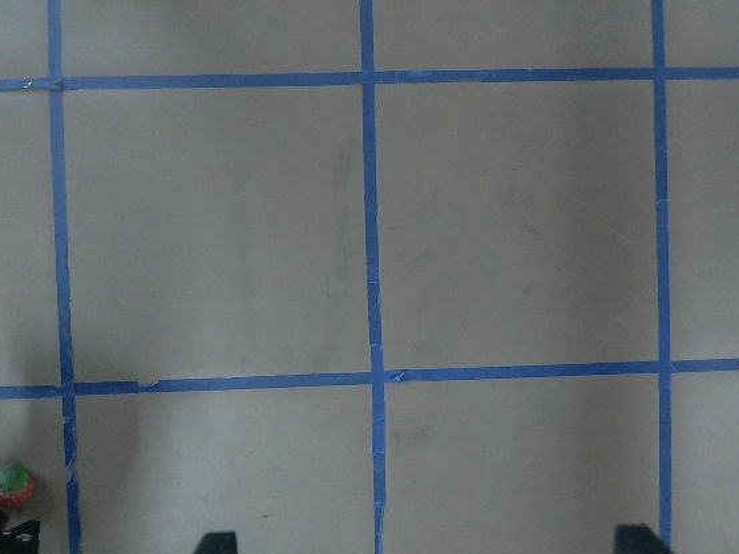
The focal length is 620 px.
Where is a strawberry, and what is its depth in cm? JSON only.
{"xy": [11, 484], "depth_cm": 45.9}
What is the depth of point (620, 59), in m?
0.495
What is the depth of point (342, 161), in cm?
48.9
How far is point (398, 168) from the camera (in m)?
0.491
